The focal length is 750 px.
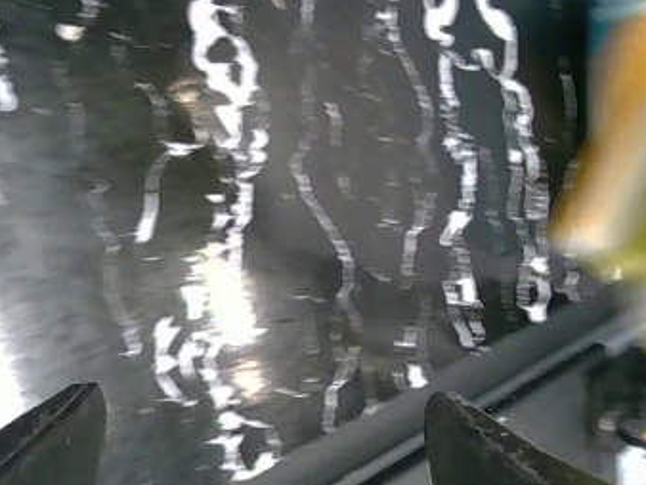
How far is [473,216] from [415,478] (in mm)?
144

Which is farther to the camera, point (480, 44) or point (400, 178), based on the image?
point (480, 44)

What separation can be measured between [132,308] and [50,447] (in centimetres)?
18.0

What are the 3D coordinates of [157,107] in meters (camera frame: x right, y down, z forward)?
(-0.063, -0.051, 0.284)

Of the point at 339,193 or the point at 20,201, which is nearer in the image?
the point at 20,201

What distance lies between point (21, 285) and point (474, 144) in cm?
24.5

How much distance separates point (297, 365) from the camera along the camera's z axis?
339 millimetres

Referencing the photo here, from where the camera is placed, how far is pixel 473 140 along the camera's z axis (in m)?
0.401

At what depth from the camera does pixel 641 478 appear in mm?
545

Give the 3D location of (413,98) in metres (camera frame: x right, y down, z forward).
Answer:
(0.043, -0.069, 0.371)

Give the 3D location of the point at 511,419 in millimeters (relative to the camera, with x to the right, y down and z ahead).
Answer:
(112, 107, 447)

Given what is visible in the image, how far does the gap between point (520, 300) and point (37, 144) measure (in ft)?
0.962

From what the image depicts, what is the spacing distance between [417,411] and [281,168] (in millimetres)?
157

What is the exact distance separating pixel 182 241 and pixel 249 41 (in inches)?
3.38

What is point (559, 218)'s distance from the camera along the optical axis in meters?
0.457

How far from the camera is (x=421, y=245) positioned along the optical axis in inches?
15.14

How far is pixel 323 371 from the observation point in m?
0.350

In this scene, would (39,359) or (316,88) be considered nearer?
(39,359)

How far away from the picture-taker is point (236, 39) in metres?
0.304

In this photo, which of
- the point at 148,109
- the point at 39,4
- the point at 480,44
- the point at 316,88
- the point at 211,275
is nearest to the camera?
the point at 39,4

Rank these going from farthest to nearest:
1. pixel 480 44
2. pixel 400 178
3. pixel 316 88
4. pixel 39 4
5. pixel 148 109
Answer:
pixel 480 44 → pixel 400 178 → pixel 316 88 → pixel 148 109 → pixel 39 4

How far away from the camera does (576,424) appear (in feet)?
1.612

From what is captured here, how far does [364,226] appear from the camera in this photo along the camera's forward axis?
35.8 cm
